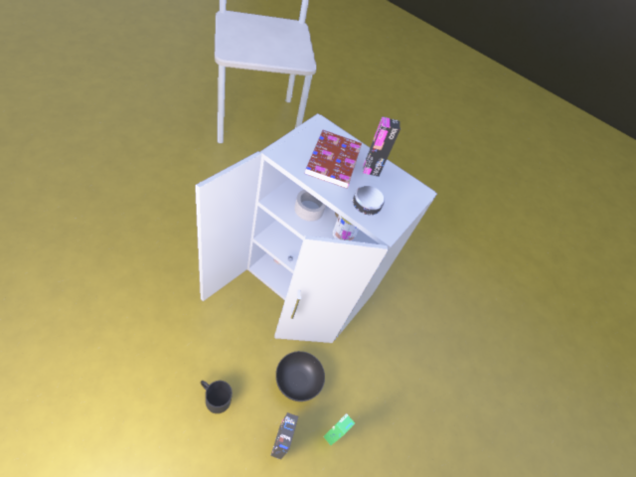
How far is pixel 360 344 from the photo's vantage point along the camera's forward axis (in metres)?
1.632

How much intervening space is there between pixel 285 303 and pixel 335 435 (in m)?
0.440

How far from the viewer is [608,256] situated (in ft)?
7.243

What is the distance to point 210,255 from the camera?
1395mm

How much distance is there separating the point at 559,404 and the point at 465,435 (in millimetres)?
451

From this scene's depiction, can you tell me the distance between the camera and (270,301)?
166.1cm

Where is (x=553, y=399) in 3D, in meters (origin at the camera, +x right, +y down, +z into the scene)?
(0.930, 0.639, 1.660)

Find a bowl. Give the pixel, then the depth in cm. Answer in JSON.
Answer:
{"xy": [300, 376], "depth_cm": 150.9}

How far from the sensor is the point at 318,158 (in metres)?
1.221

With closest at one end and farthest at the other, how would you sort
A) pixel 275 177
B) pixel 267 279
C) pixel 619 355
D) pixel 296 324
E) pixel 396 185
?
1. pixel 396 185
2. pixel 275 177
3. pixel 296 324
4. pixel 267 279
5. pixel 619 355

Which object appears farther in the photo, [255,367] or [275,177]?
[255,367]

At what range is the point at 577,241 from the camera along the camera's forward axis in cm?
222.7

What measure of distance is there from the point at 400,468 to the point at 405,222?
0.846 m

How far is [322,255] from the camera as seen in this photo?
44.31 inches

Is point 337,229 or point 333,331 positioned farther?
point 333,331

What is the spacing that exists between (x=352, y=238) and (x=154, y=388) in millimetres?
821

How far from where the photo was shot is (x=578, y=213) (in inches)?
93.23

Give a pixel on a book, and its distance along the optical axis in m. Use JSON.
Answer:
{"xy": [333, 159], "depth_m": 1.231}

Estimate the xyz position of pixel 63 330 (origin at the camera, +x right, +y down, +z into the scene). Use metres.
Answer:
(-0.874, 0.315, 1.439)

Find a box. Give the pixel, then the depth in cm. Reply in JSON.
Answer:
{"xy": [339, 429], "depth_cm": 126.5}
